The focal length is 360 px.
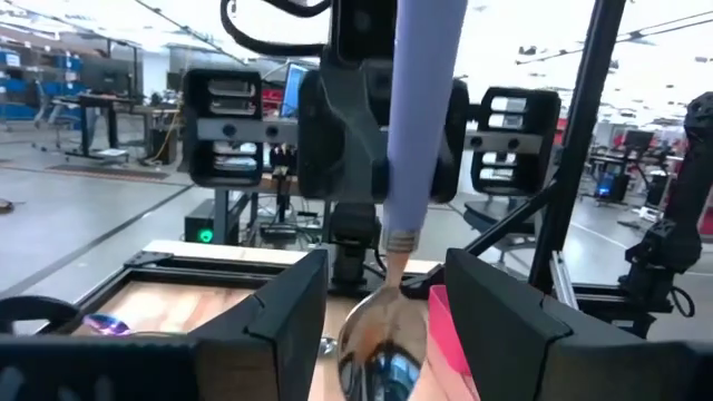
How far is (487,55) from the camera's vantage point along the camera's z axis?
3.885 metres

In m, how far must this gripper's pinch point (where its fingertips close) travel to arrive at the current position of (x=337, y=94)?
0.079

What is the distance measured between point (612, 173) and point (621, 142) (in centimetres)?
47.2

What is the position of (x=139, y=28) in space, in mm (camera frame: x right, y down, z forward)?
(-2698, -2158, 4395)

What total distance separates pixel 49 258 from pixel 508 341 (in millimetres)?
3262

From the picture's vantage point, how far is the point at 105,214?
11.177 ft

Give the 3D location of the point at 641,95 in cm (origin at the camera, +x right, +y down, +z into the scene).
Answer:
(342.8, -131.6, 433.1)

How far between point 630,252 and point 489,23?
3744 millimetres

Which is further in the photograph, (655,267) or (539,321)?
(655,267)

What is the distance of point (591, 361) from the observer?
2.00 inches

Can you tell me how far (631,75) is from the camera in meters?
4.271

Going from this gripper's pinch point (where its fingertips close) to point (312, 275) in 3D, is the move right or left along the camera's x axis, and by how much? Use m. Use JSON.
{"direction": "left", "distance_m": 0.021}

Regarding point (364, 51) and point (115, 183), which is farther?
point (115, 183)

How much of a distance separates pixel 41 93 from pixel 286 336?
6.072 meters

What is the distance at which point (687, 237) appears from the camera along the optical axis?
2.187ft

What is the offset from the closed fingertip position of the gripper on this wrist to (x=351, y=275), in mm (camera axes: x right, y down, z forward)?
(-23, 107, 523)

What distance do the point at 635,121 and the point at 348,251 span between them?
5.232 metres

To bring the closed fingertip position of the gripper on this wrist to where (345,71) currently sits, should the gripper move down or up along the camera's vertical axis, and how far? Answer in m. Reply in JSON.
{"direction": "up", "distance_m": 0.077}

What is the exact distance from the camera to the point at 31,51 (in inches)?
170.99

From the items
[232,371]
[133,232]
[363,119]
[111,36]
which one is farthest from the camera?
[111,36]

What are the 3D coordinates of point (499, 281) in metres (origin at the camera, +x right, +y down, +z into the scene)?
(0.032, 0.018, 0.081)

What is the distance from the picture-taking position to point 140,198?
13.094 feet

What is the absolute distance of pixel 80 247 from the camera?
8.837ft

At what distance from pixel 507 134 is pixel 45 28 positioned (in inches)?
235.91

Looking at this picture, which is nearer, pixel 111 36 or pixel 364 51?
pixel 364 51

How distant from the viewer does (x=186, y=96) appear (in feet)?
0.543

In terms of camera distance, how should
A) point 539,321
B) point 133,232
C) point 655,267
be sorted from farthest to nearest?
1. point 133,232
2. point 655,267
3. point 539,321
